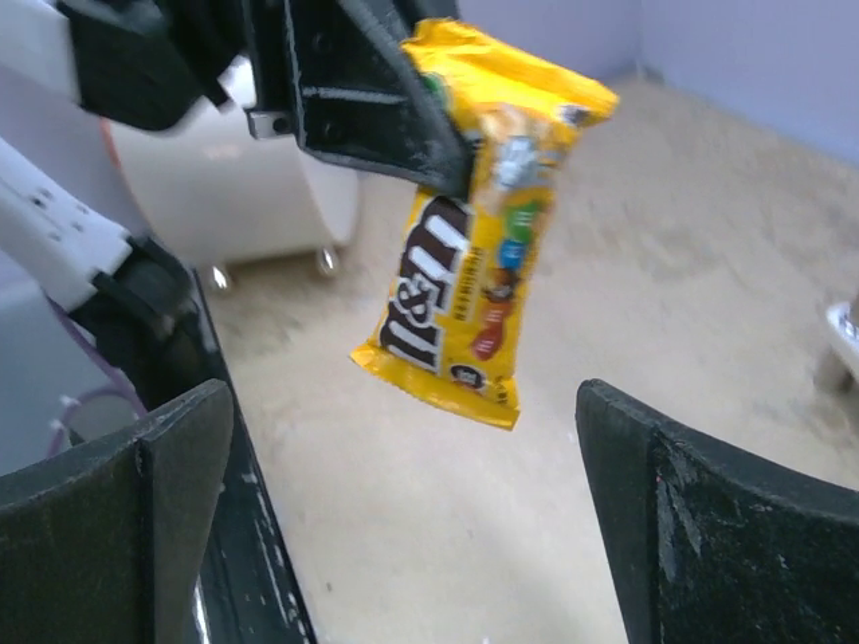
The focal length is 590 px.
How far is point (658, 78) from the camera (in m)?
0.862
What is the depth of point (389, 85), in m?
0.177
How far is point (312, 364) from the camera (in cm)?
55.9
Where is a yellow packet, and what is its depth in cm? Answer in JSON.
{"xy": [524, 106], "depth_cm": 15.5}
